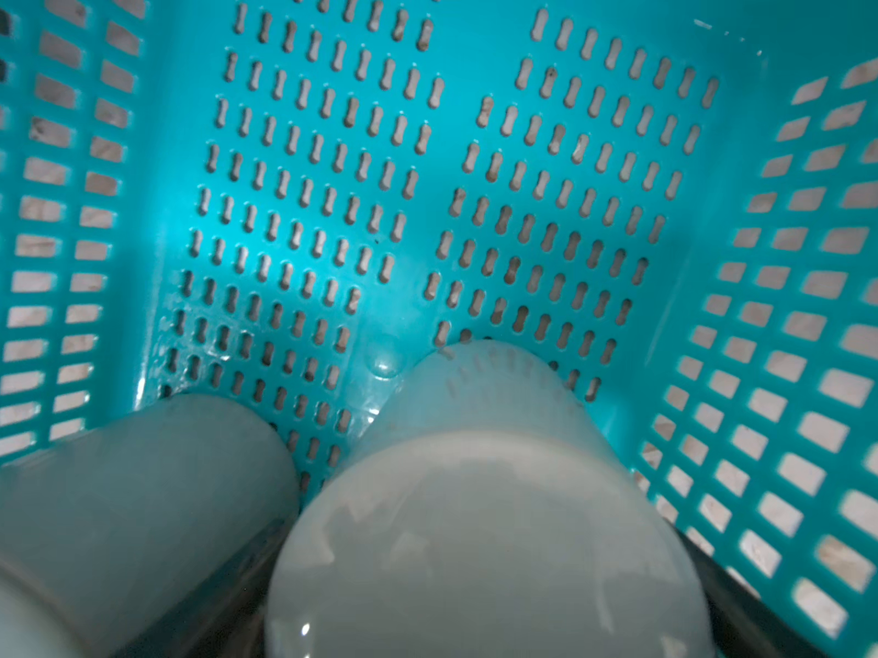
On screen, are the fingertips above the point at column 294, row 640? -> Yes.
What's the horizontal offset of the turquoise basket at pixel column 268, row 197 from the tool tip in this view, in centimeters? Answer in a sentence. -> With respect to the gripper tips, the lateral displacement of the turquoise basket at pixel column 268, row 197 is 7.6 cm to the left.
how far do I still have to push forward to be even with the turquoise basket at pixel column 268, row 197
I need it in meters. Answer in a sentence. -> Moving straight along its axis, the tool tip reaches the level of the turquoise basket at pixel column 268, row 197 after 0.079 m.
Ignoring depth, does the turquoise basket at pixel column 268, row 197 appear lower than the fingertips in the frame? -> No.
